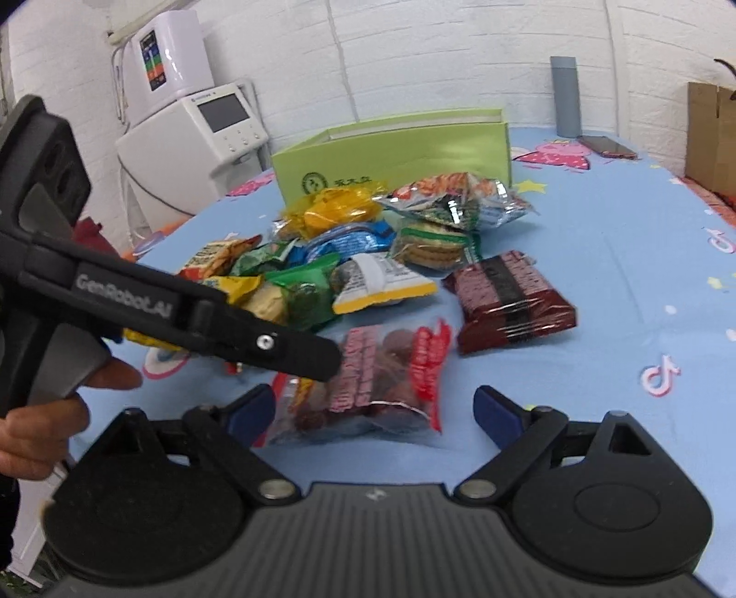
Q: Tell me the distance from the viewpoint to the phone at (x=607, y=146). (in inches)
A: About 19.2 in.
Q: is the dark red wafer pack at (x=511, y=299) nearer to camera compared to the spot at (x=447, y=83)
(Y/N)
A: Y.
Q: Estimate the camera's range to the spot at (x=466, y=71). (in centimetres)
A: It's 66.0 cm away.
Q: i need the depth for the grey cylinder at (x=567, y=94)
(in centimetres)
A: Looks like 54.2 cm.
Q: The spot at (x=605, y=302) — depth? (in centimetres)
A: Depth: 20.2 cm.
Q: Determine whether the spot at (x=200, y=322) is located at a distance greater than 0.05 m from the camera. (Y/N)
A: Y.
